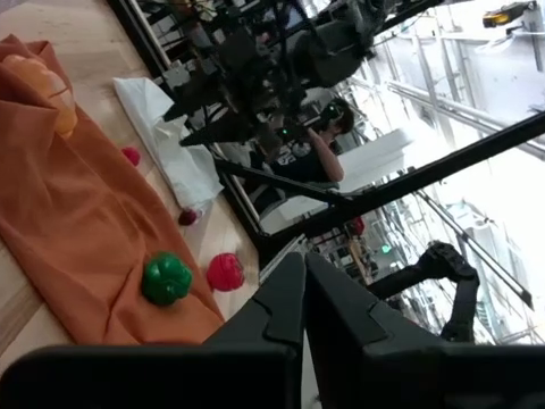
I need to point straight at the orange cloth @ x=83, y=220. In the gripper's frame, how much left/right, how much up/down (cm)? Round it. 17 cm left and 6 cm down
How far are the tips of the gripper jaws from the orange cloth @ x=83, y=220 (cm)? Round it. approx. 27 cm
